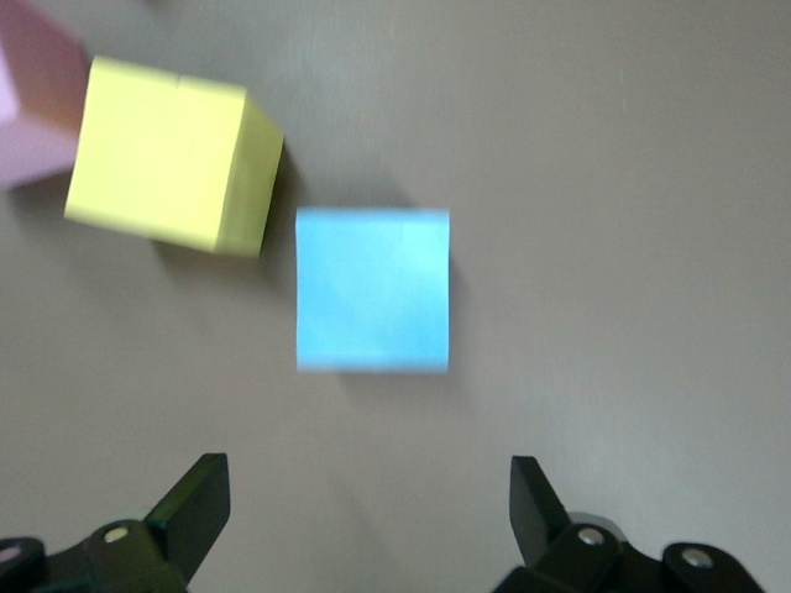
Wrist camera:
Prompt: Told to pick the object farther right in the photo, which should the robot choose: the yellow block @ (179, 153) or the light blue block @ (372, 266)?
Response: the light blue block

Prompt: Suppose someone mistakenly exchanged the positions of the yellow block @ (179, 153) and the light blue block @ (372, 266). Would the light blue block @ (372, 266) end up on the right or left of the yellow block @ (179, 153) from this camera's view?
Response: left

